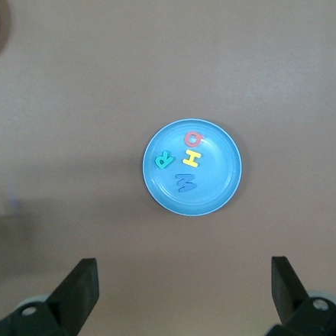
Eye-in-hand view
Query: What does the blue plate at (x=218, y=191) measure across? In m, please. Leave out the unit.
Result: 0.199
